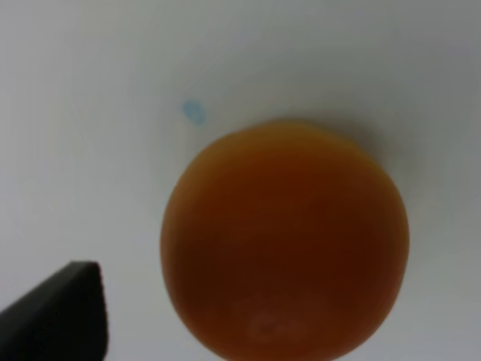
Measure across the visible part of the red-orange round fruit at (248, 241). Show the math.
Actual size ~ 6.4 cm
Opposite edges: (161, 241), (408, 241)
Apparent size = 408 - 161 = 247 px
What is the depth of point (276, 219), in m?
0.127
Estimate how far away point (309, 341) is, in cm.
12.9
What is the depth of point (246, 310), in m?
0.127
